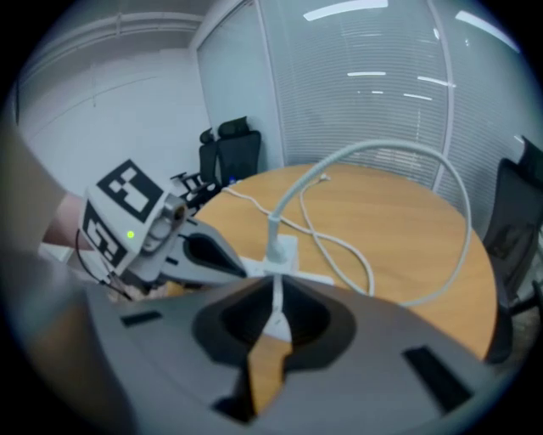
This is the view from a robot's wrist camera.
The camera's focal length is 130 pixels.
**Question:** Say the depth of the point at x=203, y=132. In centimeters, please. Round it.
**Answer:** 137 cm.

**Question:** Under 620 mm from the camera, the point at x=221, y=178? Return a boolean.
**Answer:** False

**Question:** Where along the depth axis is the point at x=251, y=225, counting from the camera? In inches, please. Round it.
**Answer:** It's 12 in away.

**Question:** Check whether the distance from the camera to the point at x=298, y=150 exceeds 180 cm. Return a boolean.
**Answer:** False

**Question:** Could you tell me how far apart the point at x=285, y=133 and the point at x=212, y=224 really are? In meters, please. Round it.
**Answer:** 0.88 m or so.

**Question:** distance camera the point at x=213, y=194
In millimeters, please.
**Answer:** The depth is 1500 mm.

